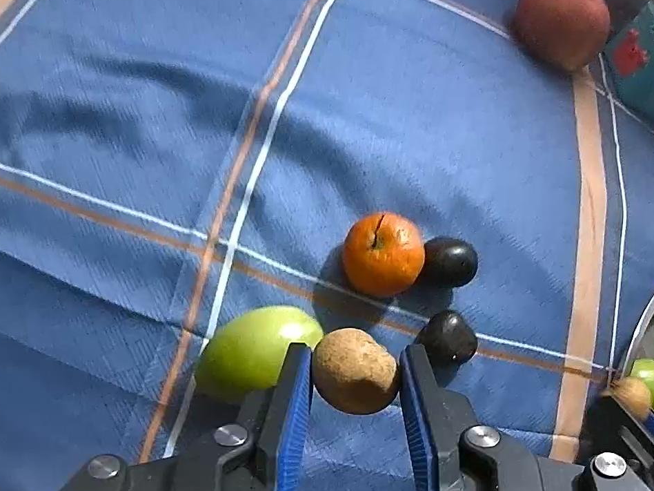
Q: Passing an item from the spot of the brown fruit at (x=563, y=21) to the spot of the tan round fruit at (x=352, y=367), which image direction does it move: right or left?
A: Left
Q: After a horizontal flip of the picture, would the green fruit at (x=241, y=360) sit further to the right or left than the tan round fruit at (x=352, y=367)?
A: Right
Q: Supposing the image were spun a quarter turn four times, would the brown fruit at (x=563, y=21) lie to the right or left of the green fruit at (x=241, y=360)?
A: Right
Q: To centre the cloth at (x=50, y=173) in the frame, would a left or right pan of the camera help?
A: Left
